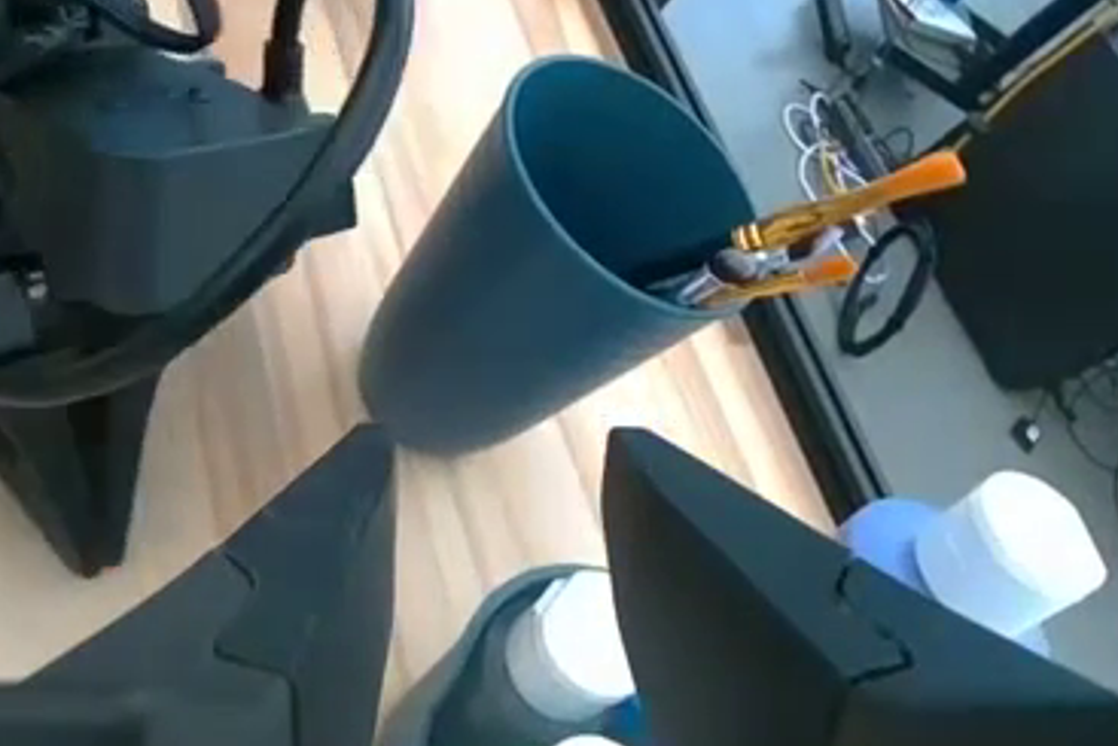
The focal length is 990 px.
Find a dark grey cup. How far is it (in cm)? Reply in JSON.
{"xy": [598, 187], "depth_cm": 30.6}
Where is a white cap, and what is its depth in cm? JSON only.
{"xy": [1012, 561], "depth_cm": 19.1}
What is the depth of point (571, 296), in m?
0.247
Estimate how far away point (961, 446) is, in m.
2.047
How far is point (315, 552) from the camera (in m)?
0.077
